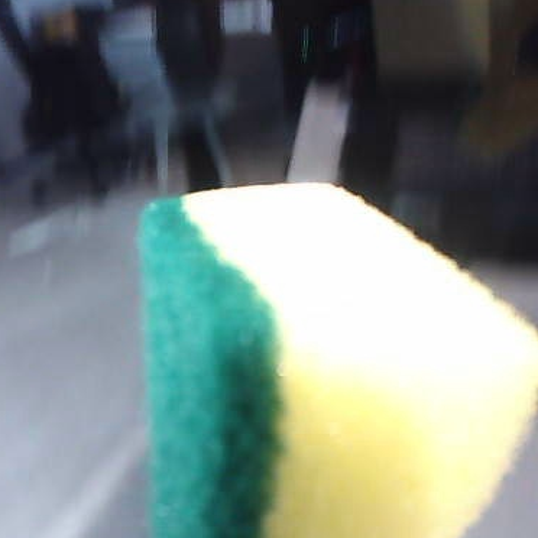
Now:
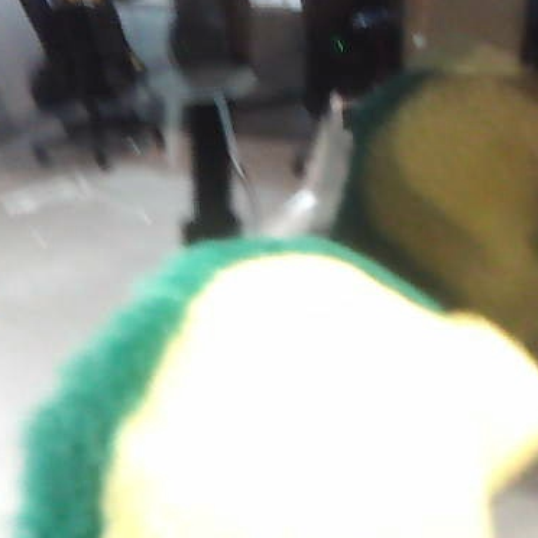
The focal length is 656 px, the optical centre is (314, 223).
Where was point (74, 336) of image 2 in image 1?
[92, 330]
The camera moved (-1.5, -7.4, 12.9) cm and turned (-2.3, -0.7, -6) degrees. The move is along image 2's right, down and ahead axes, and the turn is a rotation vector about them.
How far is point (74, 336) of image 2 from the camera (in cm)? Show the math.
Match in image 1: (92, 330)
Lens distortion: small
Without the rotation = (92, 330) rotated by (2.3, 0.7, 6) degrees = (93, 280)
Disparity in y = 280 − 336 = -56 px
Pixels from centre = 280 − 223 = 57 px
Depth = (focal length × move down − pixels from centre × move ahead) / disparity = (656 × (-7.4) − 57 × 12.9) / (-56) = (-4854.4 − 735.3) / (-56) = -5589.7 / (-56) = 99.8 cm
